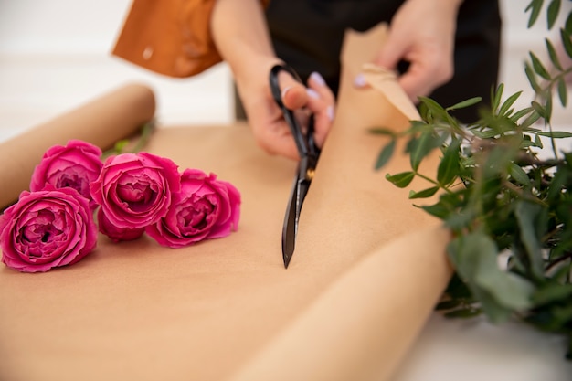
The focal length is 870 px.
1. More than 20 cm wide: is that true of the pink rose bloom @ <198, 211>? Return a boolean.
False
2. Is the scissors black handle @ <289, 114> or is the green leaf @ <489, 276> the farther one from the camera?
The scissors black handle.
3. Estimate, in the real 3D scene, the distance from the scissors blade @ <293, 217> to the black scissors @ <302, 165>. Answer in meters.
About 0.09 m.
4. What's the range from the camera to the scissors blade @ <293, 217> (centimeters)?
About 65 cm.
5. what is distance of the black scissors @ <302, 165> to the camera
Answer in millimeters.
About 731 mm.
